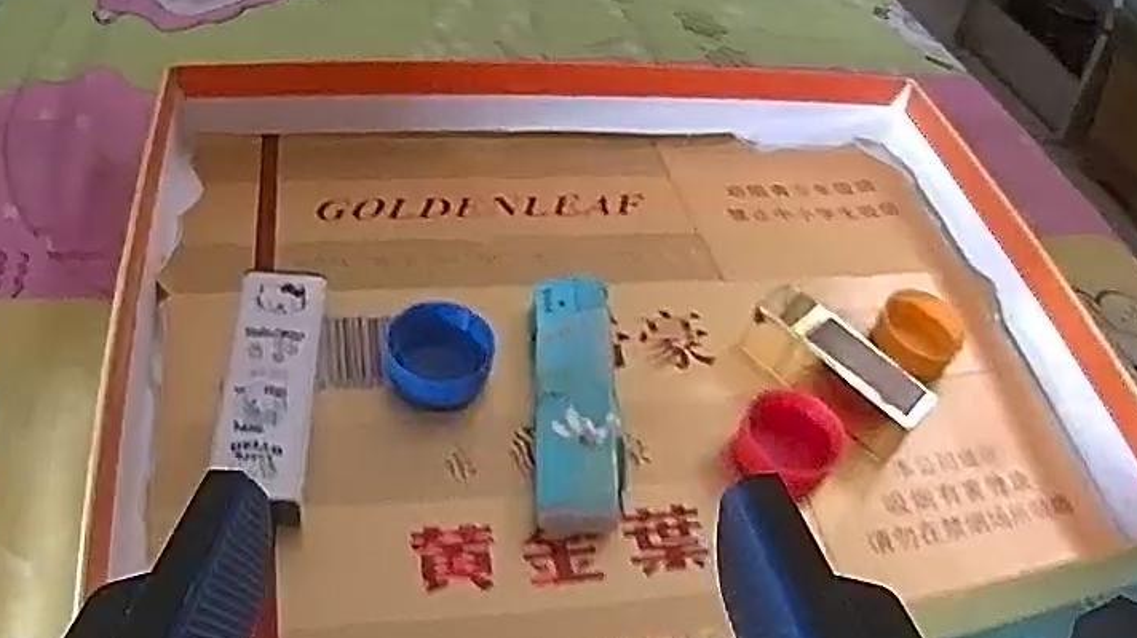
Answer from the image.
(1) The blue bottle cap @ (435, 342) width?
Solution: The blue bottle cap @ (435, 342) is roughly 0.031 m across.
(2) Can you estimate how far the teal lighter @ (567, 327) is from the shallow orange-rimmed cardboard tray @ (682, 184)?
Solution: Straight-line distance, the shallow orange-rimmed cardboard tray @ (682, 184) to the teal lighter @ (567, 327): 0.107 m.
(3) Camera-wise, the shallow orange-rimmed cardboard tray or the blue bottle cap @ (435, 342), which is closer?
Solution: In the depth comparison of the shallow orange-rimmed cardboard tray and the blue bottle cap @ (435, 342), the closer one is the blue bottle cap.
